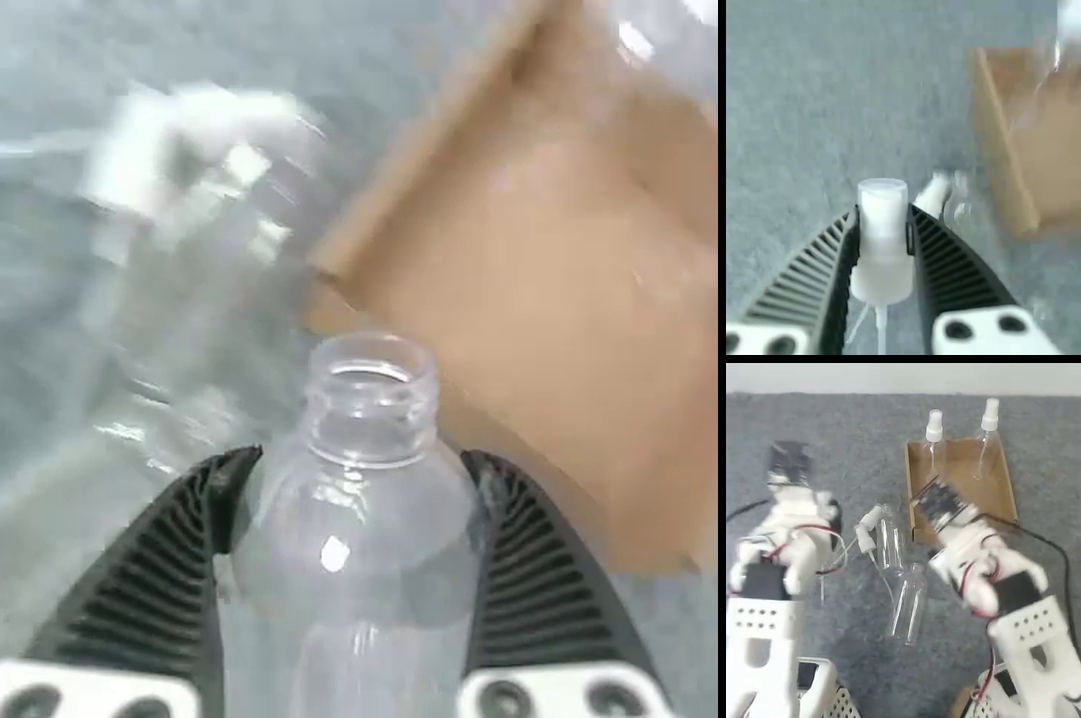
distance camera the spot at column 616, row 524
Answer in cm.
~25.7 centimeters
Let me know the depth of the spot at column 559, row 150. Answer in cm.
~30.8 centimeters
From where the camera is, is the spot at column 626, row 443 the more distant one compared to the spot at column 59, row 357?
yes
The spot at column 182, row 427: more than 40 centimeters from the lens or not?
no
